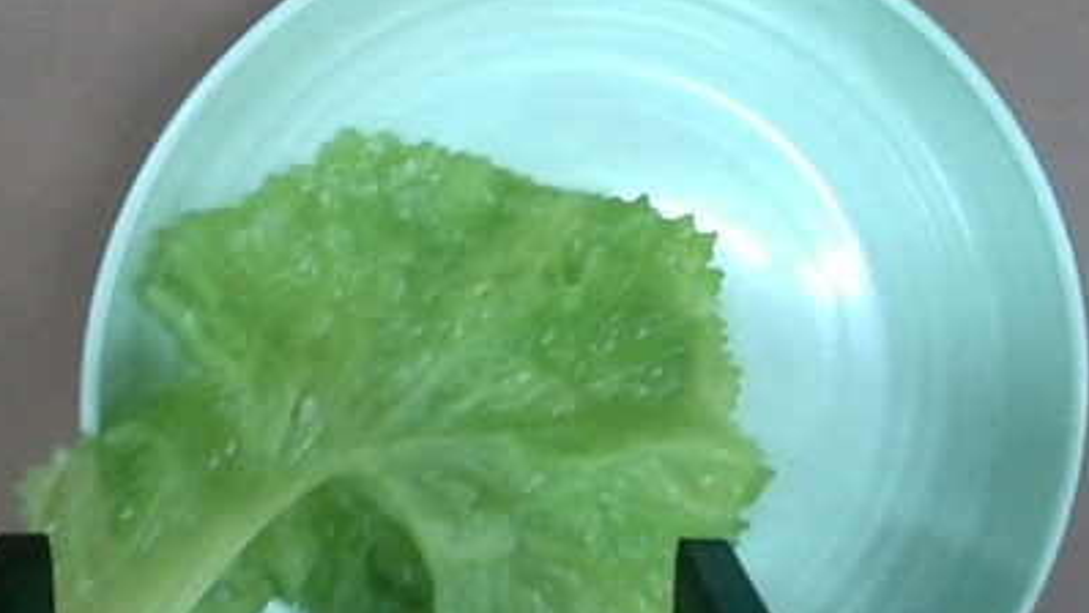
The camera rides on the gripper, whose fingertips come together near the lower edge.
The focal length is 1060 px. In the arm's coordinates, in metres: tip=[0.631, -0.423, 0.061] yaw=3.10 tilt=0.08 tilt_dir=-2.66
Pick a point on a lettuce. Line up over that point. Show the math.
Lettuce: pixel (441, 431)
Spot straight below the gripper: (362, 503)
Error right in the picture ≈ 0.016 m
Error up in the picture ≈ 0.014 m
Picture right, in the arm's axes = (cos(yaw), sin(yaw)) = (cos(3.10), sin(3.10)) = (-0.999, 0.042)
Picture up, in the arm's axes = (-sin(yaw), cos(yaw)) = (-0.042, -0.999)
Move = error right · picture right + error up · picture up = 0.016 · (-0.999, 0.042) + 0.014 · (-0.042, -0.999) = (-0.017, -0.013) m
New position = tip + move = (0.631, -0.423) + (-0.017, -0.013) = (0.614, -0.436) m
Distance to move = √((-0.017)² + (-0.013)²) = 0.021 m
Lined up before moving (within 0.02 m)? 0.021 ≥ 0.02, so no
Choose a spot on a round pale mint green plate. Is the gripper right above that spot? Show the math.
Round pale mint green plate: pixel (674, 50)
Spot straight below the gripper: (362, 503)
Error right in the picture ≈ 0.066 m
Error up in the picture ≈ 0.089 m
Picture right, in the arm's axes = (cos(yaw), sin(yaw)) = (cos(3.10), sin(3.10)) = (-0.999, 0.042)
Picture up, in the arm's axes = (-sin(yaw), cos(yaw)) = (-0.042, -0.999)
Move = error right · picture right + error up · picture up = 0.066 · (-0.999, 0.042) + 0.089 · (-0.042, -0.999) = (-0.070, -0.086) m
New position = tip + move = (0.631, -0.423) + (-0.070, -0.086) = (0.561, -0.509) m
Distance to move = √((-0.070)² + (-0.086)²) = 0.111 m
Lined up (within 0.02 m)? 0.111 ≥ 0.02, so no
